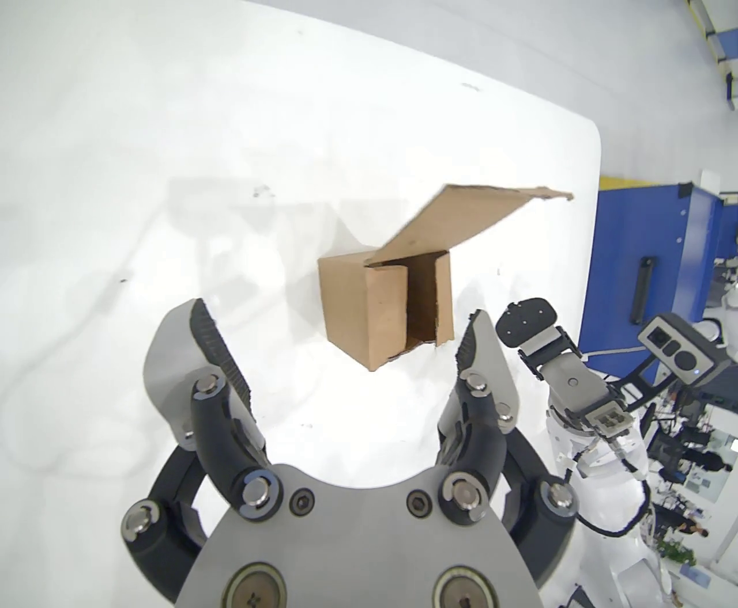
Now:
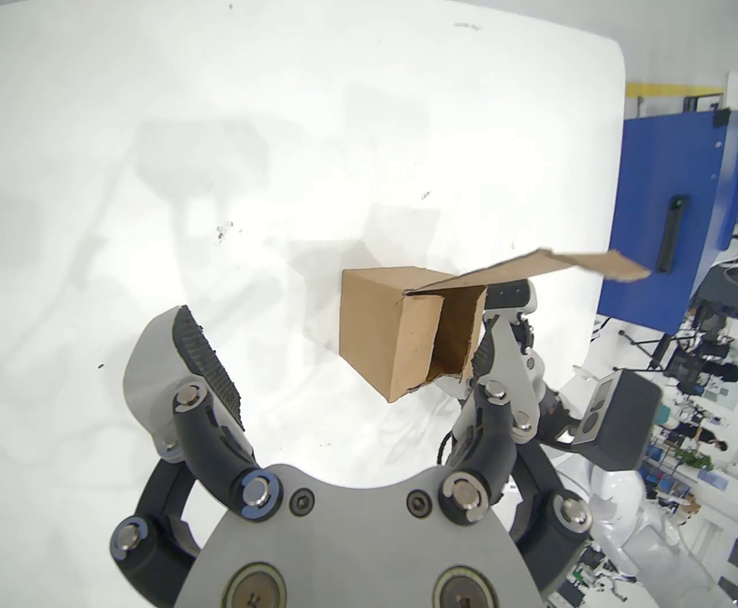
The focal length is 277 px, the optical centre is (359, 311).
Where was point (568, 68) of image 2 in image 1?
[550, 136]
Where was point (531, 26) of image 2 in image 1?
[521, 98]
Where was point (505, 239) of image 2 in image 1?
[491, 265]
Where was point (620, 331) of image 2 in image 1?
hidden
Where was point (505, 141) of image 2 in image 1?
[495, 182]
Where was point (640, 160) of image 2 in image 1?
[613, 226]
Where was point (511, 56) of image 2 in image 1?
[503, 117]
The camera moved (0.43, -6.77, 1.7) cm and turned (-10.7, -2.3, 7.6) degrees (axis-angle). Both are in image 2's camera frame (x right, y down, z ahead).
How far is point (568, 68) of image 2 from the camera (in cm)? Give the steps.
In image 1: (550, 136)
Lens distortion: too large to triangulate
Depth by eye ≈ 29.8 cm
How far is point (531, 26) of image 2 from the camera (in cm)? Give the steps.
In image 1: (521, 98)
Lens distortion: too large to triangulate
Depth by eye ≈ 25.2 cm
